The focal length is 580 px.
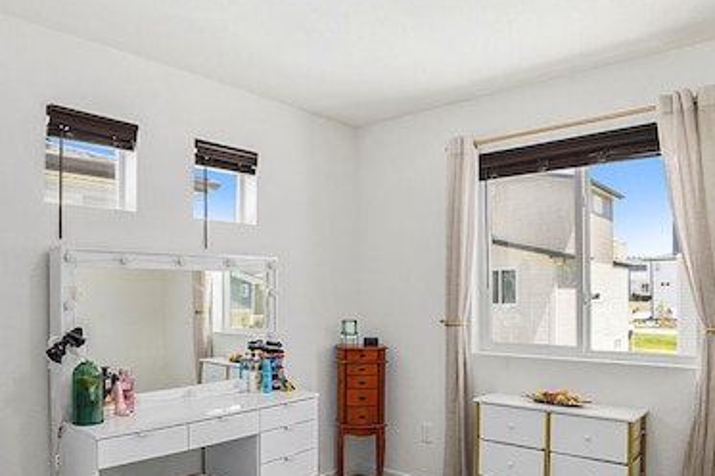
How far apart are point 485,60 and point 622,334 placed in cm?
173

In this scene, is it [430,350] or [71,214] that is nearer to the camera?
[71,214]

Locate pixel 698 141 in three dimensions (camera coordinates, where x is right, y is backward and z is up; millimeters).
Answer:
(1686, -3038, 466)

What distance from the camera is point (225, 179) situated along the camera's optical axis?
3518mm

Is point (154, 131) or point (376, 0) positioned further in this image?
point (154, 131)

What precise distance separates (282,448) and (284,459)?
66mm

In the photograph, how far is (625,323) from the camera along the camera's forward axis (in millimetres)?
3369

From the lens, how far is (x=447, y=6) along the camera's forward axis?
8.89ft

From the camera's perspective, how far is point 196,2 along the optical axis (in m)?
2.58

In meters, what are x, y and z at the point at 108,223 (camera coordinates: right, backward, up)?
(-1.28, -2.90, 0.07)

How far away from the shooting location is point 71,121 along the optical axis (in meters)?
2.78

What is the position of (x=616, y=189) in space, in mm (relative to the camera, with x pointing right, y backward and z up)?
(1495, -3498, 269)

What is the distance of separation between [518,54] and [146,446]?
2742 millimetres

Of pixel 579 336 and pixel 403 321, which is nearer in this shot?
pixel 579 336

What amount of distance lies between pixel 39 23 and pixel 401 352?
2.93 m

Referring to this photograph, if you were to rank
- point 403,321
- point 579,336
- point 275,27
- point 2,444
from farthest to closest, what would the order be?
point 403,321 → point 579,336 → point 275,27 → point 2,444

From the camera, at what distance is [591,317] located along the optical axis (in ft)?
11.5

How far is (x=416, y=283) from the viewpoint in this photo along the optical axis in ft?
13.5

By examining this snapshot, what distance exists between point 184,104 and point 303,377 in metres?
1.92

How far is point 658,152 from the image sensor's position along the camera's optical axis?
3254 mm

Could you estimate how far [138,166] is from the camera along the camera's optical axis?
3.05 m

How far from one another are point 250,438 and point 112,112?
6.05 feet

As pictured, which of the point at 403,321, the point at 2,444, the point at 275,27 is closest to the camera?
the point at 2,444
